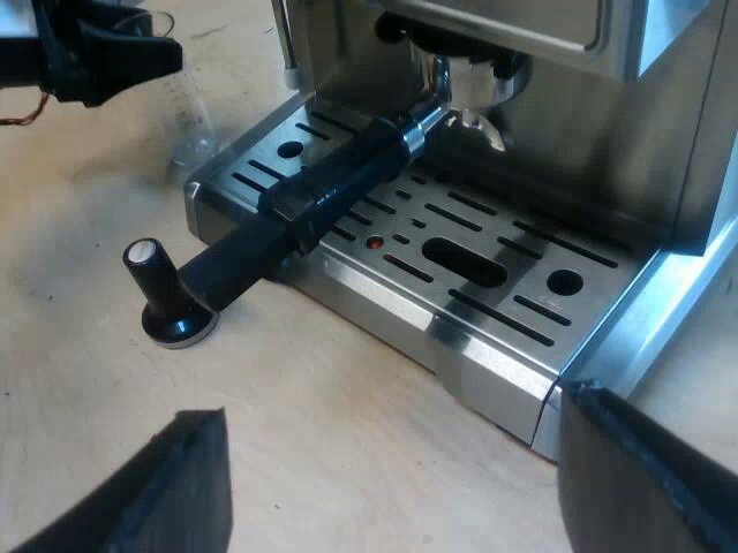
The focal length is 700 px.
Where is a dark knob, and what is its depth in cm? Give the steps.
Pixel: (173, 317)
Opposite edges: (124, 252), (195, 341)
Apparent size = sqrt((195 - 124)**2 + (341 - 252)**2) = 114 px
Actual size ~ 7.4 cm
Distance = focal length * actual size / apparent size = 700 * 7.4 / 114 = 45.4 cm
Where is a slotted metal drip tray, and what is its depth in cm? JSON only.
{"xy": [521, 285], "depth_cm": 38.7}
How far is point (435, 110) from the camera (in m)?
0.335
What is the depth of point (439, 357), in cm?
38.6
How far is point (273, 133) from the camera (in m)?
0.511
